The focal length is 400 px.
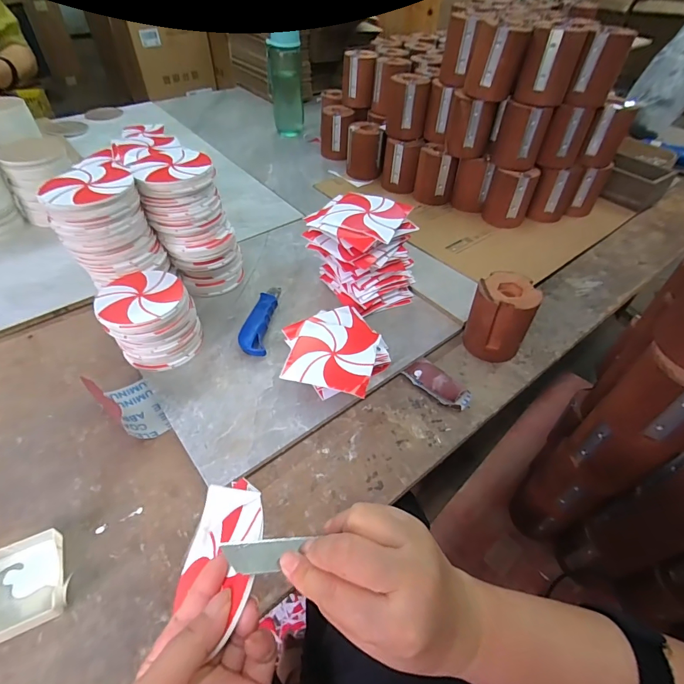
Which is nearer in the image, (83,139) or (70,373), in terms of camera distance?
(70,373)

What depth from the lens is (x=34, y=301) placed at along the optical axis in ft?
1.975

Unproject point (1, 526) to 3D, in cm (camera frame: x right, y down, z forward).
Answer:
(-33.9, 18.3, 39.5)

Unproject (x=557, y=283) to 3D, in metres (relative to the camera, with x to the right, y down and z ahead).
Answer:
(0.368, -0.100, 0.678)

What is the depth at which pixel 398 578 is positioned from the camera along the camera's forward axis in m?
0.194

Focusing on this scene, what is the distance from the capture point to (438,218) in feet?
2.555

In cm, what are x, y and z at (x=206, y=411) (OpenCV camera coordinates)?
(-16.1, 8.3, 47.2)

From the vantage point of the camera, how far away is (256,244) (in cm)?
71.9

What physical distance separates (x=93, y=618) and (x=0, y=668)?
68mm

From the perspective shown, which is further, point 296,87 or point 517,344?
point 296,87

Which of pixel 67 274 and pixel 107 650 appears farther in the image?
pixel 67 274

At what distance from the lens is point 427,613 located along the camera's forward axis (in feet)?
0.615

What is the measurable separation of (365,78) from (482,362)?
72.3cm

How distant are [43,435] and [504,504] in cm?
65.4

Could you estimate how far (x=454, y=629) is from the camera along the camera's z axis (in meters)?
0.209

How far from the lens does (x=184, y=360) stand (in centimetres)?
52.1

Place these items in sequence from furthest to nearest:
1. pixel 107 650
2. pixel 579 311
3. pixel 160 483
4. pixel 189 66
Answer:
pixel 189 66, pixel 579 311, pixel 160 483, pixel 107 650

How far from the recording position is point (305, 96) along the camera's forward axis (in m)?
1.218

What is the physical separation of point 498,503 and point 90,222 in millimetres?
695

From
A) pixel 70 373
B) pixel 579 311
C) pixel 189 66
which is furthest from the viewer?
pixel 189 66

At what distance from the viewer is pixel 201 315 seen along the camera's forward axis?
58.8cm

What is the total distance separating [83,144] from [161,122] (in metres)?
0.203

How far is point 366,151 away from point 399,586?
2.808 feet
